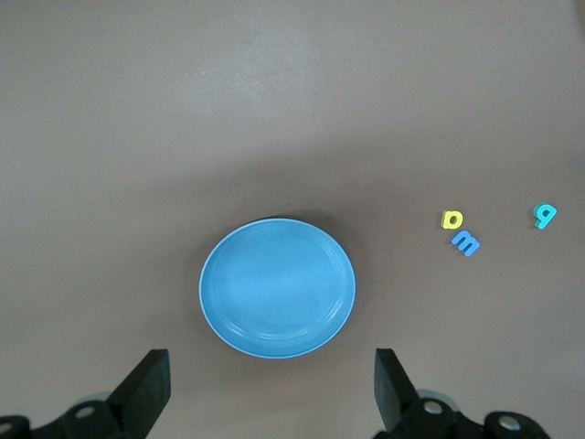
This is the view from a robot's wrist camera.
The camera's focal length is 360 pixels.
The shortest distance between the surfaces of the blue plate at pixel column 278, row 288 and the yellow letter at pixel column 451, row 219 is 12.9 cm.
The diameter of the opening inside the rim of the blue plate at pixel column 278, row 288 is 18.6 cm.
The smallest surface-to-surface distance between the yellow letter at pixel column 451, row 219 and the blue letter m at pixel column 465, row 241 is 0.8 cm.
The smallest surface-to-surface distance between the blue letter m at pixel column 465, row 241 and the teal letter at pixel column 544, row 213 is 7.9 cm.
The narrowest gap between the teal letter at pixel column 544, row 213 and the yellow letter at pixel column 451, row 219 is 9.6 cm.
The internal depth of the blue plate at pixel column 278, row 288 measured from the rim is 1.9 cm.
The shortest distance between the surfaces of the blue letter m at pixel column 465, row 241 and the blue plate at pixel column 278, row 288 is 13.8 cm.
